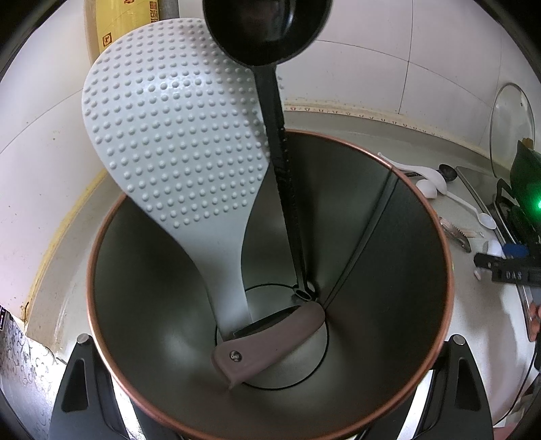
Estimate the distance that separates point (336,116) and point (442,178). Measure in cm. 27.3 centimetres
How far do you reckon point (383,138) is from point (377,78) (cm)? 15.5 centimetres
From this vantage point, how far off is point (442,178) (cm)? 31.5 centimetres
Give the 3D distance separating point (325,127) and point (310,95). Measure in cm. 8.2 centimetres
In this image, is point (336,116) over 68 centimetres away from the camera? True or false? false
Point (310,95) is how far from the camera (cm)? 38.2 centimetres
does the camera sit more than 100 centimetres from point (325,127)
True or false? false
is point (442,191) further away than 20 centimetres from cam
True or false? true
